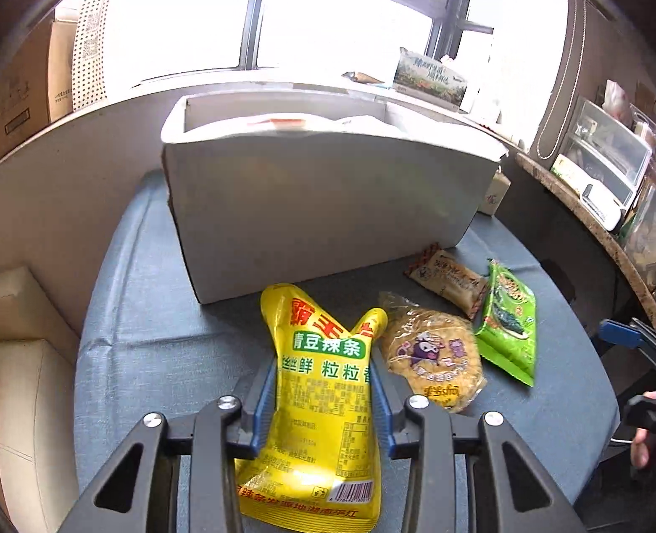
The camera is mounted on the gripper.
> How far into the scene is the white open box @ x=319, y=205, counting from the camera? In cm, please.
Depth: 15.8cm.
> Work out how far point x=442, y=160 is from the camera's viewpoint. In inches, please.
It's roughly 6.9in from the lens.
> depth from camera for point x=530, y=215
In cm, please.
71.9cm from the camera.
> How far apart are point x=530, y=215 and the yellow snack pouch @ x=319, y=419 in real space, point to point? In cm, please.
About 101.2cm, straight-line.
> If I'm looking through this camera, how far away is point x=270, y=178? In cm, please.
13.0cm or so.
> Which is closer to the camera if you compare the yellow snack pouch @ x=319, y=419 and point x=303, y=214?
Going with the yellow snack pouch @ x=319, y=419.
